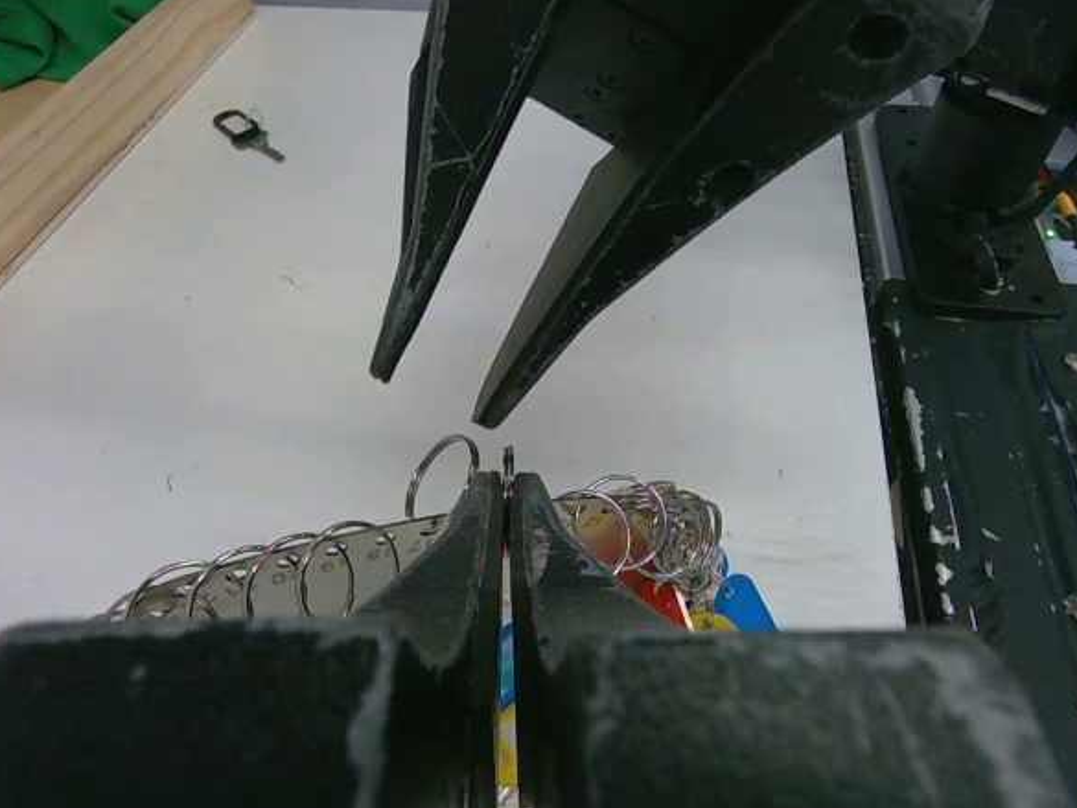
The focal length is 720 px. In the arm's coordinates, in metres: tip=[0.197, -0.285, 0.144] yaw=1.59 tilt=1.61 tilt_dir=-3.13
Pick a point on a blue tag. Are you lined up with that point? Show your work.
Blue tag: at (739, 599)
Going straight down, the gripper lands at: (546, 704)
Offset right in the picture ≈ 0.065 m
Offset up in the picture ≈ 0.022 m
Picture right, in the arm's axes = (cos(yaw), sin(yaw)) = (cos(1.59), sin(1.59)) = (-0.019, 1.000)
Picture up, in the arm's axes = (-sin(yaw), cos(yaw)) = (-1.000, -0.019)
Move = offset right · picture right + offset up · picture up = 0.065 · (-0.019, 1.000) + 0.022 · (-1.000, -0.019) = (-0.023, 0.065) m
Target = tip + move = (0.197, -0.285) + (-0.023, 0.065) = (0.174, -0.220) m
Length of the move = √((-0.023)² + 0.065²) = 0.069 m
Lined up (within 0.02 m)? 0.069 ≥ 0.02, so no
